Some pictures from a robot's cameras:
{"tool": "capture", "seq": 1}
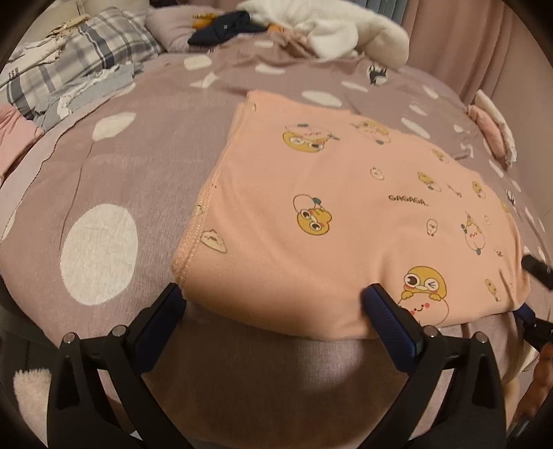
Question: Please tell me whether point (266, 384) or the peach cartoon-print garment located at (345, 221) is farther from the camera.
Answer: Probably the peach cartoon-print garment located at (345, 221).

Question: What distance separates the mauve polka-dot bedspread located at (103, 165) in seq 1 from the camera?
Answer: 13.0 cm.

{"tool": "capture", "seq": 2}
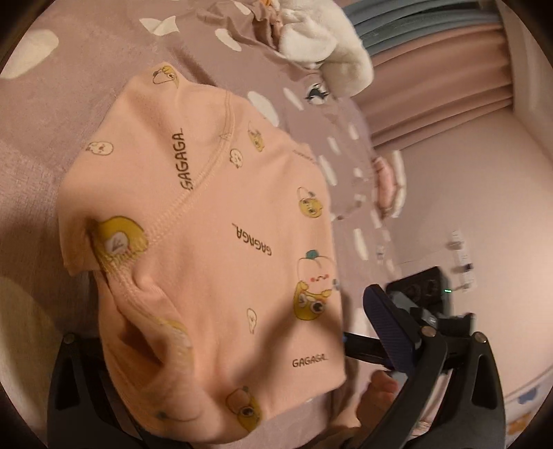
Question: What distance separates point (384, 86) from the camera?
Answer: Close to 107.4 cm.

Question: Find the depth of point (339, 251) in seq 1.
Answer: It's 11.1 cm away.

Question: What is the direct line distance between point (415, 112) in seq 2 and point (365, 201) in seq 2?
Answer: 124.1 cm or so.

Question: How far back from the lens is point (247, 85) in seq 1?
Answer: Estimated at 25.6 cm.

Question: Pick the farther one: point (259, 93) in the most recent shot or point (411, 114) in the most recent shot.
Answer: Looks like point (411, 114) in the most recent shot.

